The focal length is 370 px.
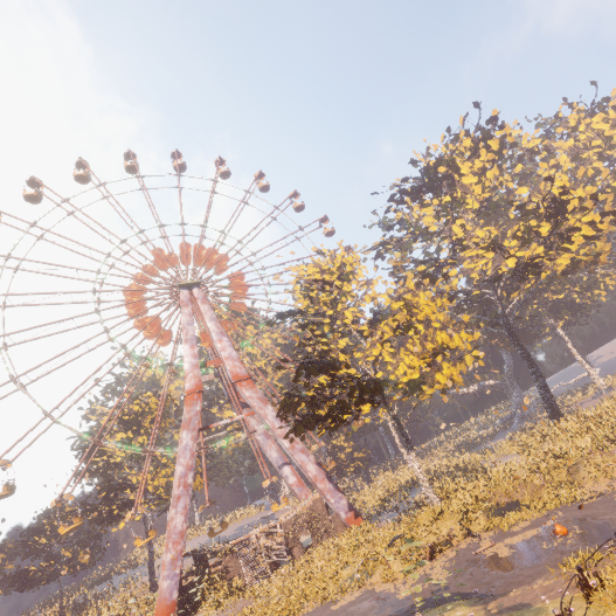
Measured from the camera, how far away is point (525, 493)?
2091 centimetres

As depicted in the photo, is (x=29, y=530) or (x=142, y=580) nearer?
(x=29, y=530)

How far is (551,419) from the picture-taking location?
106ft

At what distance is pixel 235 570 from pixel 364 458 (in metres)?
27.5

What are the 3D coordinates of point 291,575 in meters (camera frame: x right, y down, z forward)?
(-1.09, 18.52, 25.44)

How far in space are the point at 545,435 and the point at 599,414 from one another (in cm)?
429

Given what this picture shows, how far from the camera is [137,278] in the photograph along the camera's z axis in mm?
39332

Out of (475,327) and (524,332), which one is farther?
(524,332)

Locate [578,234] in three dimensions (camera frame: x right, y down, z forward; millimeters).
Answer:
(22306, -6036, 30118)

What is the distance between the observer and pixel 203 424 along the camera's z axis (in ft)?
196

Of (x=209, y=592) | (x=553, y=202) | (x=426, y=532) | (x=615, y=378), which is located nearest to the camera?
(x=426, y=532)

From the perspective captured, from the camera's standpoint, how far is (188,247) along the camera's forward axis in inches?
1696

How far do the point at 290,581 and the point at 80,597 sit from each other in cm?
4164

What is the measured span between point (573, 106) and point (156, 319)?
60.0m

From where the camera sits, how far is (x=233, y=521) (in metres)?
71.5

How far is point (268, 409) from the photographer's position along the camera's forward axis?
1299 inches

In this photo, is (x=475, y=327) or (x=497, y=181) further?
(x=475, y=327)

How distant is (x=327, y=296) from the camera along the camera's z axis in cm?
2491

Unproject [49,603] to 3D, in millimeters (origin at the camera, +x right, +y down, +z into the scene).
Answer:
(-34712, 39932, 50888)

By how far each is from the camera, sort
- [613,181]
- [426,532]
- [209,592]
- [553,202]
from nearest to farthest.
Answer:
1. [426,532]
2. [209,592]
3. [553,202]
4. [613,181]

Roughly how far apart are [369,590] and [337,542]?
11601 millimetres

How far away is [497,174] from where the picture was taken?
3716 centimetres

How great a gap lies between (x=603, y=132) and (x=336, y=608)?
60728 mm
